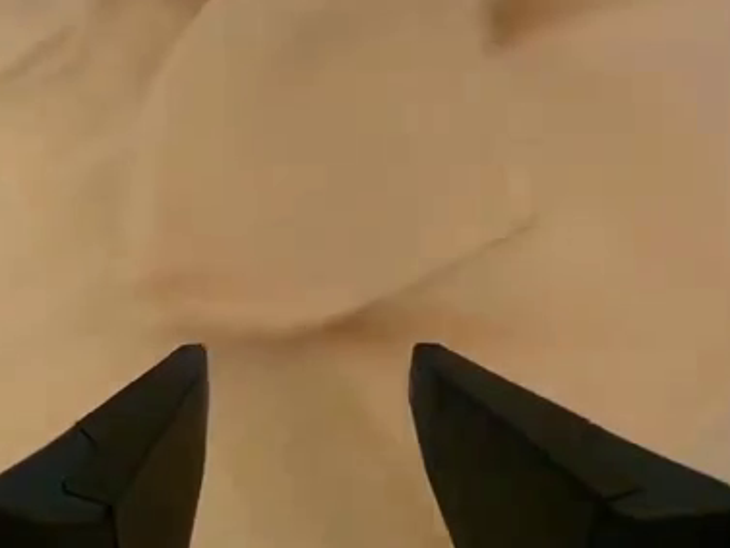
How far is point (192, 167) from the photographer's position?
0.736ft

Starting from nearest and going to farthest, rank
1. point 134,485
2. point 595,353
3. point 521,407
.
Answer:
1. point 134,485
2. point 521,407
3. point 595,353

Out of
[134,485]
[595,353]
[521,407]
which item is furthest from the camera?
[595,353]

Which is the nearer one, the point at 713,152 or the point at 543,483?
the point at 543,483

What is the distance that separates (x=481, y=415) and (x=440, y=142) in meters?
0.161

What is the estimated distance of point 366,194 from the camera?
22.6cm

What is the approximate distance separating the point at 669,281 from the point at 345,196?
10.8cm

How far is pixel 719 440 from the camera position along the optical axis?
0.686 ft

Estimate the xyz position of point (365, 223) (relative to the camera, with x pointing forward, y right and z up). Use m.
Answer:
(0.225, -0.001, 0.018)

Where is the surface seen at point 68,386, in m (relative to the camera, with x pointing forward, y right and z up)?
(0.224, -0.112, -0.043)

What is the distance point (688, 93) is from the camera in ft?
0.764

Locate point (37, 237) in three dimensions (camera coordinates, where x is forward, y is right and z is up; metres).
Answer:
(0.238, -0.132, 0.015)

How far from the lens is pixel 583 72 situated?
0.778 ft

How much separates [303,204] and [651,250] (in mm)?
116

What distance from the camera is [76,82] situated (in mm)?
252

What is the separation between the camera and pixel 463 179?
0.751ft

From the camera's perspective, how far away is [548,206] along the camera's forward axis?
0.228 m

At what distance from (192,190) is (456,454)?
162 millimetres

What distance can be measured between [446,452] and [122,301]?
0.171m

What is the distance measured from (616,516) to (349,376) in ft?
0.529

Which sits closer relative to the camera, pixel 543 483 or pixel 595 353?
pixel 543 483

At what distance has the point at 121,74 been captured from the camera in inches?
9.88

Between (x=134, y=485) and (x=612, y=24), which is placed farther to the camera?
(x=612, y=24)
